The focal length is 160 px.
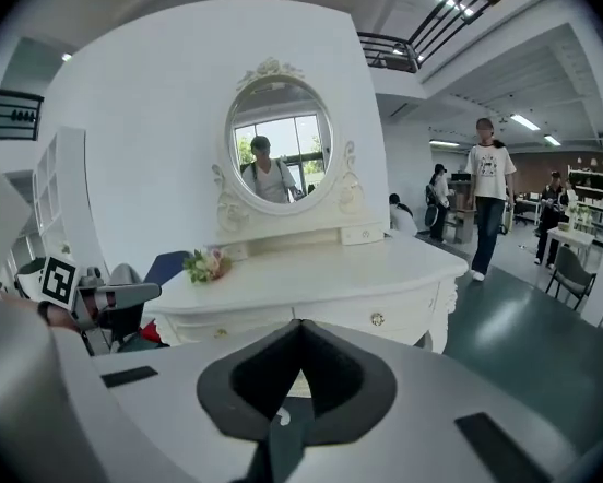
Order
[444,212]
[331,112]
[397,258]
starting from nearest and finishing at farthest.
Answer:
[397,258] → [331,112] → [444,212]

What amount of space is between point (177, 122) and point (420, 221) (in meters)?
4.85

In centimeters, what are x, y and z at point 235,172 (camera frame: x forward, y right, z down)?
(65.6, -28.9, -30.3)

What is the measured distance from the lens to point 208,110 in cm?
56.8

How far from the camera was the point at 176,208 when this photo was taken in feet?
2.29

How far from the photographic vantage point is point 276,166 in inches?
26.35

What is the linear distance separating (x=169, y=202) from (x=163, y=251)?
0.963ft

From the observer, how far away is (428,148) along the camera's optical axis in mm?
3265

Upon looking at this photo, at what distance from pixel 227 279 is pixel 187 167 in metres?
0.58

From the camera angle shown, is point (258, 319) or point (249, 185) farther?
point (249, 185)

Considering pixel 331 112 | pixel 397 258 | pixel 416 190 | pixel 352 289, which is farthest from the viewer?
pixel 416 190

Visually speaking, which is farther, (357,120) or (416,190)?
(416,190)

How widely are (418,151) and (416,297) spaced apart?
181.43 inches

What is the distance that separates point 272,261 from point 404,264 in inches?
16.70

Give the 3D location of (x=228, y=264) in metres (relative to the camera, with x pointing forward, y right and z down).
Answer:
(0.549, -0.256, 0.084)

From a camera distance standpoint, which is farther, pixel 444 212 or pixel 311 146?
pixel 444 212

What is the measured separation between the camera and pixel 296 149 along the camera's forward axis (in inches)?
25.56

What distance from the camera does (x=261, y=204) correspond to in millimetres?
691

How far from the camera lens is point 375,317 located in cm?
37.8

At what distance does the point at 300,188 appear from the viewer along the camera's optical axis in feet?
2.28

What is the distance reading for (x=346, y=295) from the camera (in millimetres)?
354

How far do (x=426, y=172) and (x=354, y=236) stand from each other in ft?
14.64

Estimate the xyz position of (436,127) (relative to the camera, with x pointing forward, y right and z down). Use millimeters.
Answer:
(3095, 3615, -3029)
